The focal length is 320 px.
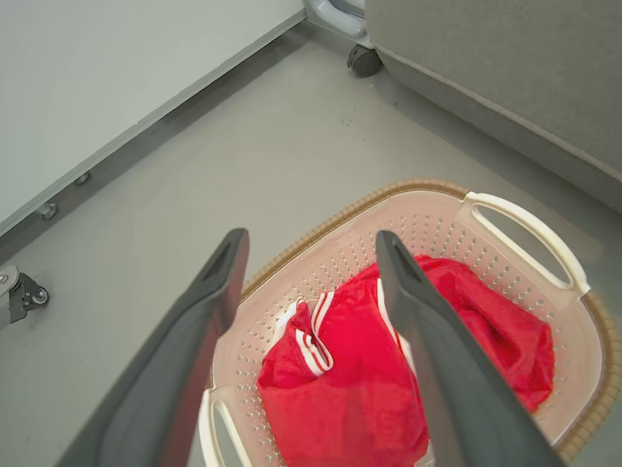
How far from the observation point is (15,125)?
1.479 feet

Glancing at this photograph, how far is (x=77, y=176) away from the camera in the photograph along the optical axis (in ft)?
1.837

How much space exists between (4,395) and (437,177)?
74.3 cm

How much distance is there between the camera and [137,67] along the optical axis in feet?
1.662

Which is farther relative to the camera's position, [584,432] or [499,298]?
[499,298]

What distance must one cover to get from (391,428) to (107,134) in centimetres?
61.5

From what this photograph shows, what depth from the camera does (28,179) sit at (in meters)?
0.510

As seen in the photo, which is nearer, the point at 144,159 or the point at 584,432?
the point at 584,432

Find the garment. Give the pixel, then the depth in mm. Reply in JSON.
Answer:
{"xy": [355, 390], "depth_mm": 302}

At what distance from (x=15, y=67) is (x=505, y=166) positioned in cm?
70.9

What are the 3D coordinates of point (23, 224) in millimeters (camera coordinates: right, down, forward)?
(-593, -19, 627)

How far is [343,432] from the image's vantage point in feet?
0.942

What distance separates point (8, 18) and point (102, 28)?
11.4cm

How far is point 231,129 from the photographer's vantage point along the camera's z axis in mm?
616

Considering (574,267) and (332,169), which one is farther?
(332,169)

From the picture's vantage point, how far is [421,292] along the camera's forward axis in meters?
0.079

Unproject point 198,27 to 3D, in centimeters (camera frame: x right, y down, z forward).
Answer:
(-19.3, -35.5, 52.6)

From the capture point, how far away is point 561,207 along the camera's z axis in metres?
0.414
